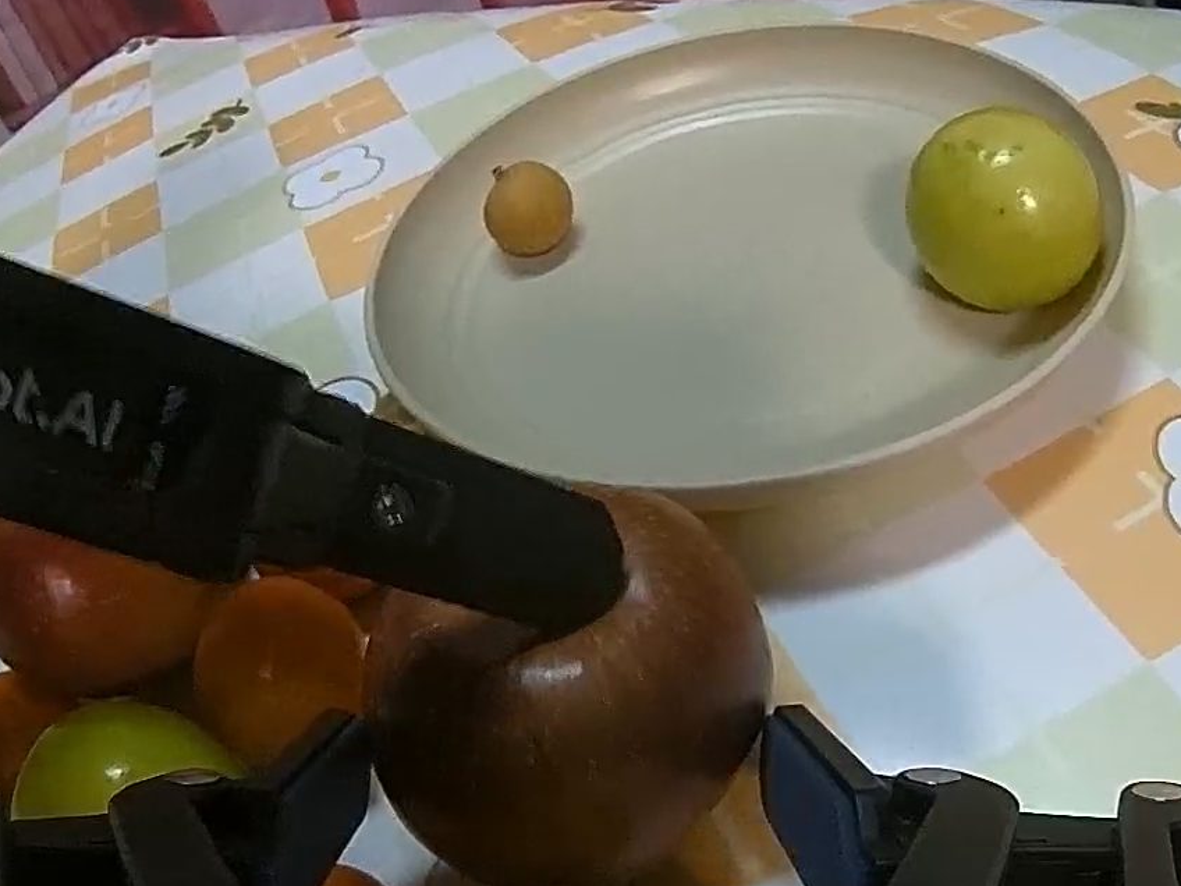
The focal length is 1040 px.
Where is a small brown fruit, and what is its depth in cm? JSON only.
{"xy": [527, 211], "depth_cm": 28.5}
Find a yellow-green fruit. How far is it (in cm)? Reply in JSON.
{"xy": [1006, 204], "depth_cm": 20.9}
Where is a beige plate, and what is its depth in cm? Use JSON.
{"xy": [736, 330], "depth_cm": 25.4}
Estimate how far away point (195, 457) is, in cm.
8.3
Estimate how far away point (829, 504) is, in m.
0.215
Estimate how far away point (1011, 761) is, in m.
0.166
